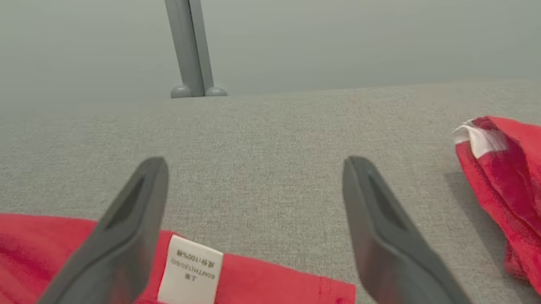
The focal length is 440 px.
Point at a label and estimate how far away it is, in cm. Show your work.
Pixel: (190, 273)
Edges: (165, 269), (218, 281)
Size in the image = √((218 − 165)² + (281 − 269)²) = 54 px
Real size ≈ 2.4 cm
Depth = focal length × real size / size in the image = 440 × 2.4 / 54 = 19.6 cm
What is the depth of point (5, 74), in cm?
82.3
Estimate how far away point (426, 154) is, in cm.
31.9
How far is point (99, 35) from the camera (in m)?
0.76
